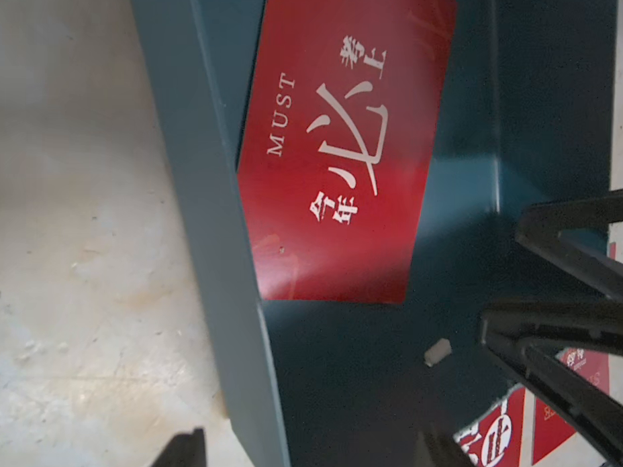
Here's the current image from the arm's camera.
- Along the viewing direction, how far away is the spot at pixel (458, 164)?
- 0.234 m
- Estimate, in the real 3D scene, the distance from the spot at pixel (131, 235) to the spot at pixel (378, 216).
- 0.108 m
- the depth at the spot at pixel (107, 260)?
- 0.154 m
- How far back from the lens is the spot at pixel (131, 235)?
- 0.156 m
- Need depth of the spot at pixel (135, 437) from the camera.
- 0.174 m
- Is distance camera to the spot at pixel (335, 181) smaller than 0.09 m? Reply YES or NO.
- NO
